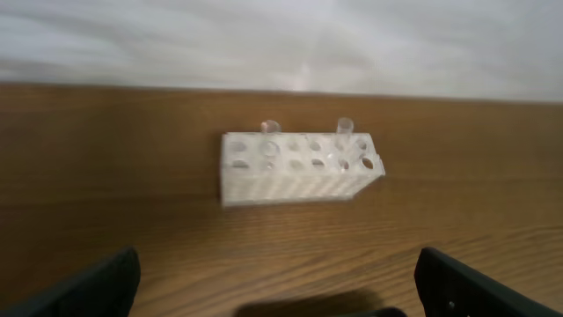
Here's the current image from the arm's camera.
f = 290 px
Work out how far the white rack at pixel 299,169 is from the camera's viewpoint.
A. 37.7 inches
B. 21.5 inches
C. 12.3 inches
C

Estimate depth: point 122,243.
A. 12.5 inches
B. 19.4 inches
A

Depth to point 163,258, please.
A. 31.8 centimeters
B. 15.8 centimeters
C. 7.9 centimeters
A

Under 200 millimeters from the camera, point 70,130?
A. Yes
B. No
B

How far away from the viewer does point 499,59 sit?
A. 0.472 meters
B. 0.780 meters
A

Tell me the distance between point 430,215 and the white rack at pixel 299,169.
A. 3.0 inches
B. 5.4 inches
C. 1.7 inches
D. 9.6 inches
D

